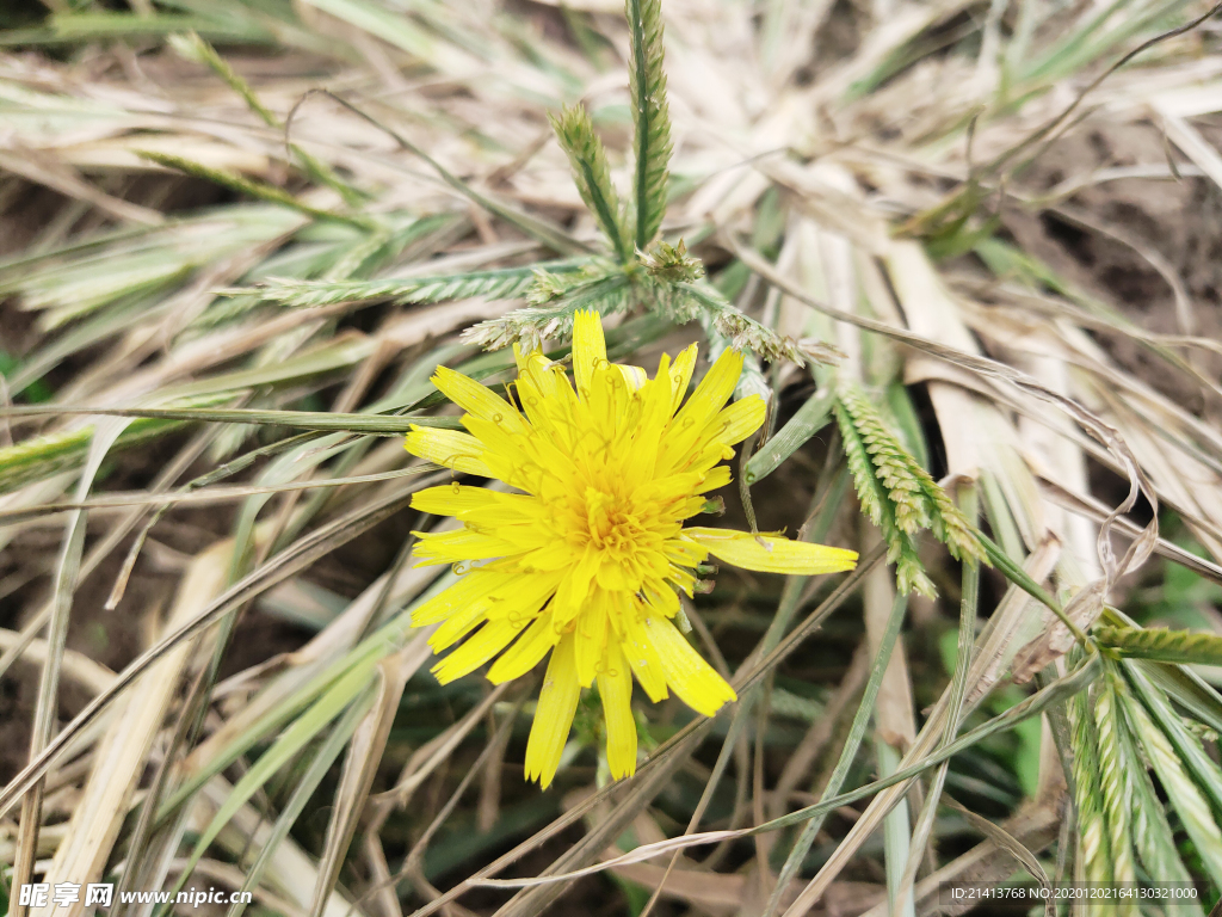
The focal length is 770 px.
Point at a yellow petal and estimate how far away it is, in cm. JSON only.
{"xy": [771, 552], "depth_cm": 6.6}
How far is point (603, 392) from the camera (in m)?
0.066
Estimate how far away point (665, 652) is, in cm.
6.6
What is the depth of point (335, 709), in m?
0.080
